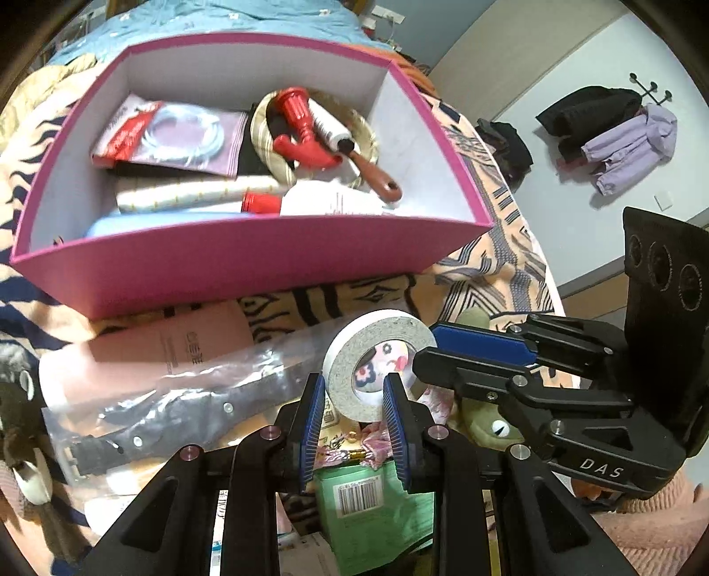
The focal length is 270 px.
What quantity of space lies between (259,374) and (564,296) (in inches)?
61.57

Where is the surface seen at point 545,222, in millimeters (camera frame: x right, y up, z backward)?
(1063, 484, -1206)

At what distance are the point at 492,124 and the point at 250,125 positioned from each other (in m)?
1.590

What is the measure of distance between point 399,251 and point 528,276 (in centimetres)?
27.9

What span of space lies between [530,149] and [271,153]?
1.684 meters

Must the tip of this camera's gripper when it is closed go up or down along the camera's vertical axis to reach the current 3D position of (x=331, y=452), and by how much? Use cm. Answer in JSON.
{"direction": "down", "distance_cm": 5.6}

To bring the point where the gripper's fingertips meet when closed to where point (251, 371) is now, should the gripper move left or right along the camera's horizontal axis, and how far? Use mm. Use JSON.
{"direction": "left", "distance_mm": 63}

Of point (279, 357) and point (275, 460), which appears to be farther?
point (279, 357)

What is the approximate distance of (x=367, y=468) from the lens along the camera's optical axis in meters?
0.162

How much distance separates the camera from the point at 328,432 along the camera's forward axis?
0.162m

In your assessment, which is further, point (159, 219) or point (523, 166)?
point (523, 166)

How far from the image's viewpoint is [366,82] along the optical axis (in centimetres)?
24.0

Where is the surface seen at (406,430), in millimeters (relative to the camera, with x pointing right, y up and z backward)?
(16, -38, -79)

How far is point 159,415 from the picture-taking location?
0.117m

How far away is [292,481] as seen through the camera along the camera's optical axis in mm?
62

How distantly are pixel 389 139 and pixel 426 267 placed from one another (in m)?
0.144

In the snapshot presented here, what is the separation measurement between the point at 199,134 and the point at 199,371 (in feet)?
0.641

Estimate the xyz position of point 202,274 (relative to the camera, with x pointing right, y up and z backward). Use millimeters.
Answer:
(-81, 18, -127)

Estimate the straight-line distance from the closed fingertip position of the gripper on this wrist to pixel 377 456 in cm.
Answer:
6.8

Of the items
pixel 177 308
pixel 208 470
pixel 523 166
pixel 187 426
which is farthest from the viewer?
pixel 523 166

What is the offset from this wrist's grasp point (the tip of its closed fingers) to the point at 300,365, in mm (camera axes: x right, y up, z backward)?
(-35, -1, -39)

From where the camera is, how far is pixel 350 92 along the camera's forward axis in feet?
0.826

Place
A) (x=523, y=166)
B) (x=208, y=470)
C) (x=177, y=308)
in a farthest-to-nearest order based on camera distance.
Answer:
(x=523, y=166), (x=177, y=308), (x=208, y=470)

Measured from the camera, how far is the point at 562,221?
1.106m

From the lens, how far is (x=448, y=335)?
0.449 ft

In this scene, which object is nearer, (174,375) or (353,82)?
(174,375)

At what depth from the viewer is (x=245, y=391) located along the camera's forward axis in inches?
5.83
